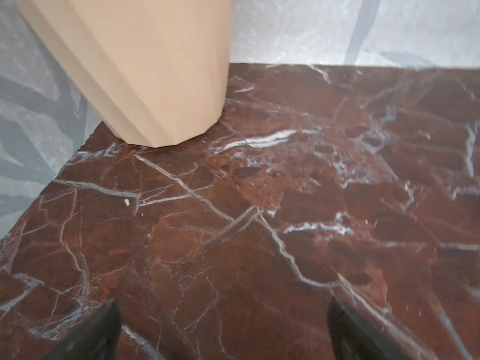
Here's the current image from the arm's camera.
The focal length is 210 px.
Gripper needs to face the peach flower pot at pixel <151, 65>. What's the shift across and up/down?

left: 5.7 centimetres, up: 9.3 centimetres

Compute the distance along the gripper's forward axis from the finger tips to the peach flower pot at pixel <151, 65>.

approx. 13.1 centimetres

